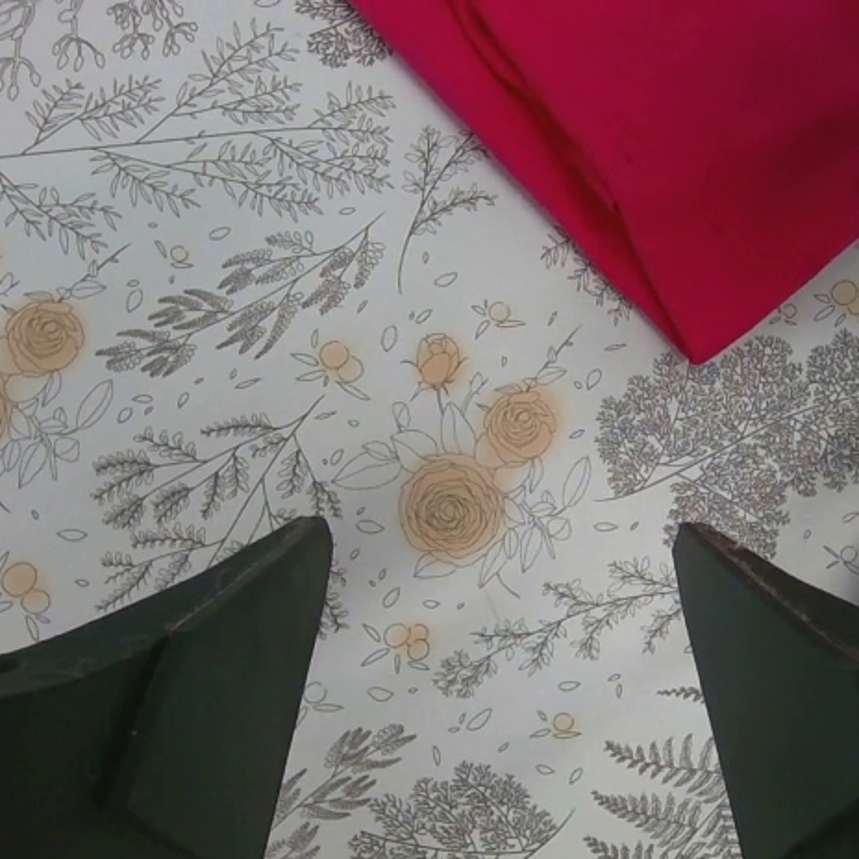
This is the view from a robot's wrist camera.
The magenta cloth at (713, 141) sits 189 mm from the gripper's fingertips.
